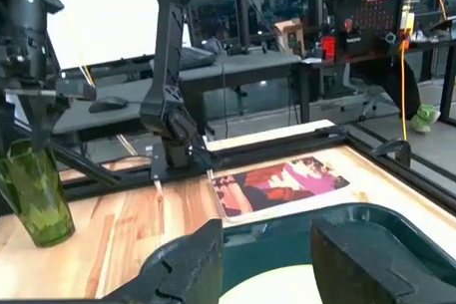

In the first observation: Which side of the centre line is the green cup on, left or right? left
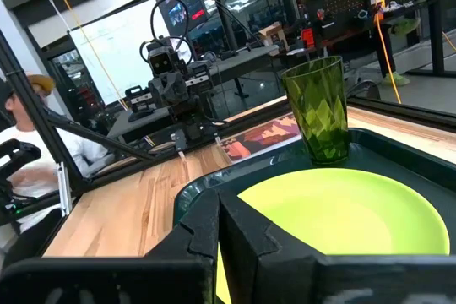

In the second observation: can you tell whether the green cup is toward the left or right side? right
